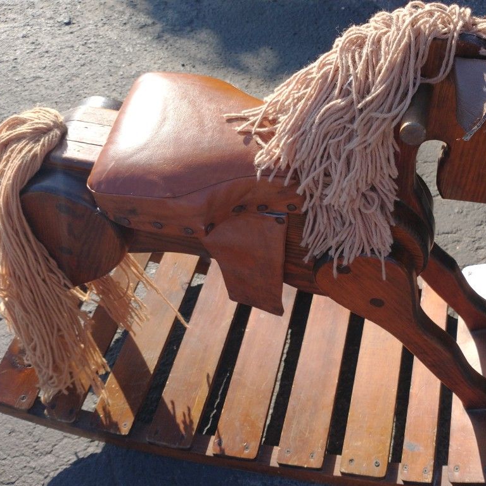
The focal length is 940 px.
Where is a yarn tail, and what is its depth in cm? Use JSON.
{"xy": [37, 272], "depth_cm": 123.7}
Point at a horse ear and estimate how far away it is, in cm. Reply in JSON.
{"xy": [473, 92], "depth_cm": 105.2}
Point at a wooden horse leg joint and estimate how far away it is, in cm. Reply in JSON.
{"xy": [405, 319], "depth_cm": 123.5}
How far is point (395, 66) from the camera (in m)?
1.06
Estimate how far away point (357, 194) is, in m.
1.10
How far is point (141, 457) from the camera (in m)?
1.54
